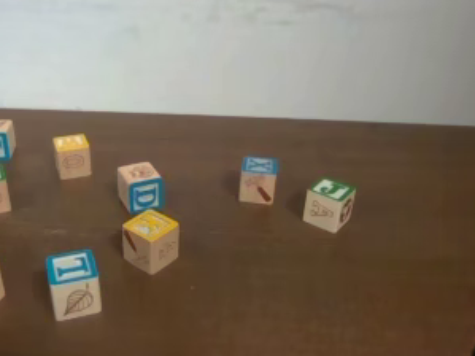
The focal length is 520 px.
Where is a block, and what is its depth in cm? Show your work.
Position in the image: (73, 272)
Edge pixels: (69, 254), (80, 316)
Span in the image = sqrt((80 - 69)**2 + (316 - 254)**2) = 63 px
Actual span ~ 4.1 cm
Depth = focal length * actual span / span in the image = 520 * 4.1 / 63 = 33.8 cm
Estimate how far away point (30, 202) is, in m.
0.454
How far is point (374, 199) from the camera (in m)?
0.467
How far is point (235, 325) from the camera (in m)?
0.332
